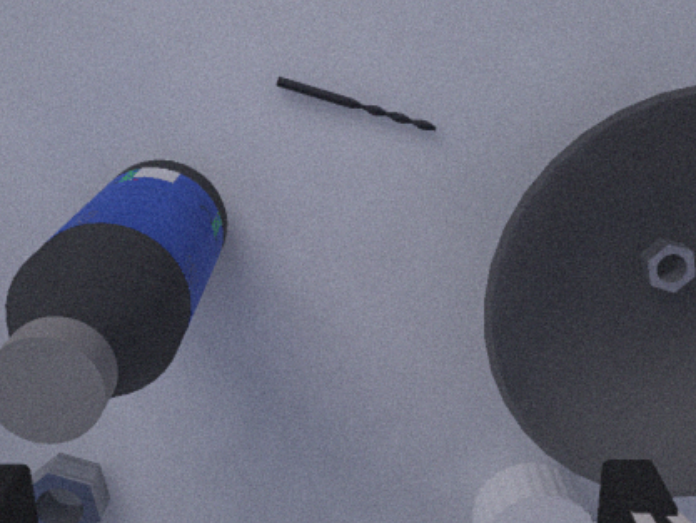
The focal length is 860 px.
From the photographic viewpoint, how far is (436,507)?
41.0 cm

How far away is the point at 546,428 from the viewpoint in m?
0.348

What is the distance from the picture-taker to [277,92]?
1.134 feet

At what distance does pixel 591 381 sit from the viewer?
1.222ft

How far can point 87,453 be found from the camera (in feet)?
1.310

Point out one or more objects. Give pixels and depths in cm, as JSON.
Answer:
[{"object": "bottle", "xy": [105, 301], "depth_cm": 24.1}, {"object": "nut", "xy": [676, 274], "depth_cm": 36.1}]

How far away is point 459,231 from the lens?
0.365 metres

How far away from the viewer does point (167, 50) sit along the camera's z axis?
340mm

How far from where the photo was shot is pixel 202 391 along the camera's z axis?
38.9 centimetres
